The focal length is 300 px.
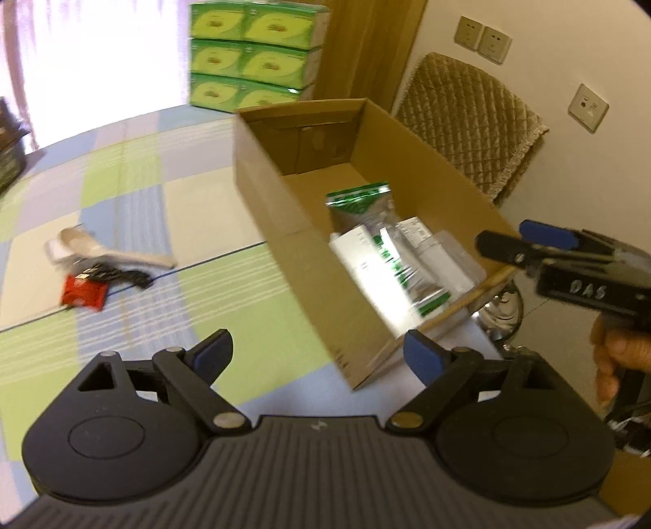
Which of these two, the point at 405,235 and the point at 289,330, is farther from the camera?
the point at 405,235

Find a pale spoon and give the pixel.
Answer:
[105,252]

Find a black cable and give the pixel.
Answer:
(122, 276)

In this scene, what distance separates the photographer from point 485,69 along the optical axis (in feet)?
1.965

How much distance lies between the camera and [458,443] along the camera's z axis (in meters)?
0.051

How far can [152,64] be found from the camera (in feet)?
1.628

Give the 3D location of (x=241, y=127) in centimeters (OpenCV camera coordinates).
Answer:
(-9.6, -16.1, 32.4)

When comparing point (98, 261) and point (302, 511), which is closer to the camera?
point (302, 511)

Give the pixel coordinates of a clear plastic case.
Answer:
(447, 264)

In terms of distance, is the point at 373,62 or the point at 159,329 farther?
the point at 373,62

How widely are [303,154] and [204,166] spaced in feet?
0.532

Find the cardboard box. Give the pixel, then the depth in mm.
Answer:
(260, 170), 306 mm

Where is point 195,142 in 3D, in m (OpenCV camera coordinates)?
(-0.231, -0.221, 0.487)

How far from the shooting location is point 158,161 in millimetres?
443

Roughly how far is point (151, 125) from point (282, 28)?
12.64 inches

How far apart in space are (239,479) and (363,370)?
8.50 inches

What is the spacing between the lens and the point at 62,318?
0.260 m

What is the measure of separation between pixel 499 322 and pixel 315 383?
1.642 ft

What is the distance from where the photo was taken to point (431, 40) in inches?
27.00

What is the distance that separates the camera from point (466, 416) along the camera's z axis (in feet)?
0.194

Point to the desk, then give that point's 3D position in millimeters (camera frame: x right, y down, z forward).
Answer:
[134, 191], at (-288, -113, 394)

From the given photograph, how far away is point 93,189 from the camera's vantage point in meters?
0.381

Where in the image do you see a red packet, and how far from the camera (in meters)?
(83, 292), 0.271 meters
